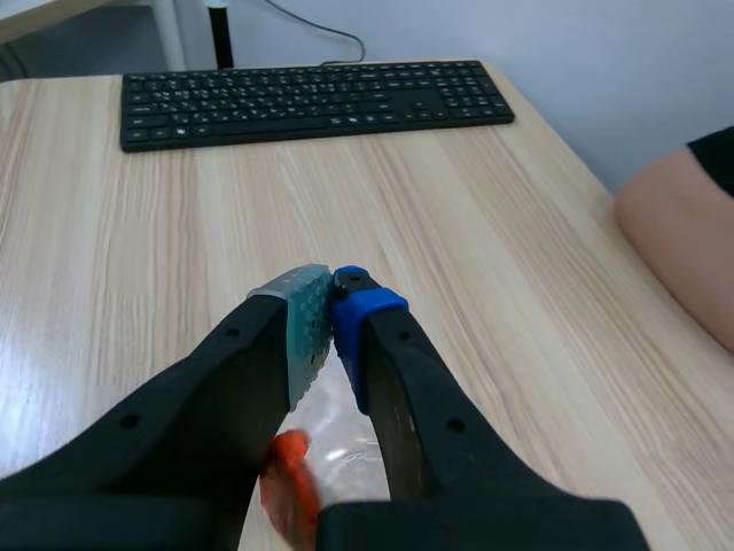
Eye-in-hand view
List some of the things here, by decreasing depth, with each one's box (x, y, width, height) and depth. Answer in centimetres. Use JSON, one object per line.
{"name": "black keyboard", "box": [120, 61, 394, 91], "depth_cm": 43.8}
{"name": "clear plastic container", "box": [280, 348, 109, 159], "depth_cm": 26.0}

